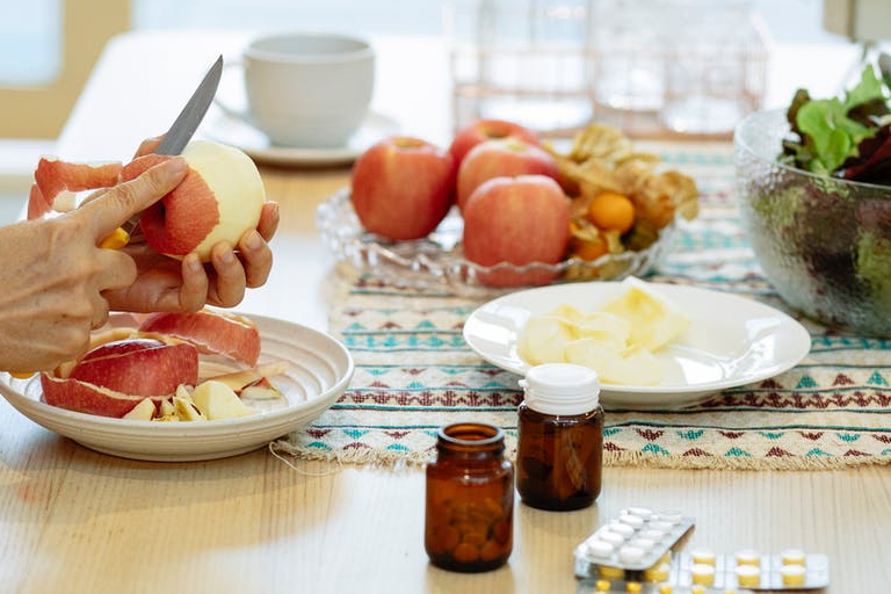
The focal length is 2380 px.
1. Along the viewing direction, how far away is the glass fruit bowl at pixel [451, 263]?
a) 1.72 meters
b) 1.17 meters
a) 1.72 meters
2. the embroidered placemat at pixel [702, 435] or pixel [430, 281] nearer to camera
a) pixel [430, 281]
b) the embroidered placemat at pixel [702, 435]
b) the embroidered placemat at pixel [702, 435]
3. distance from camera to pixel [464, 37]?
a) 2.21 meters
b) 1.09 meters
a) 2.21 meters
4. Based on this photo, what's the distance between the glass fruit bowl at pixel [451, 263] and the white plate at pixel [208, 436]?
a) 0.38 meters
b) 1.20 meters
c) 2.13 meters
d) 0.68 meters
a) 0.38 meters
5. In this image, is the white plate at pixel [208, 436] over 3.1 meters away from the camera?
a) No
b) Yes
a) No
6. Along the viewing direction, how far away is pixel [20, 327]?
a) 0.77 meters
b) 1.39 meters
b) 1.39 meters
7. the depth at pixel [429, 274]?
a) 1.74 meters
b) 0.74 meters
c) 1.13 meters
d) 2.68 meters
a) 1.74 meters
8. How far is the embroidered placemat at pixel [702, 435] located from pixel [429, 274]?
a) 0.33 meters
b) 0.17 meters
a) 0.33 meters
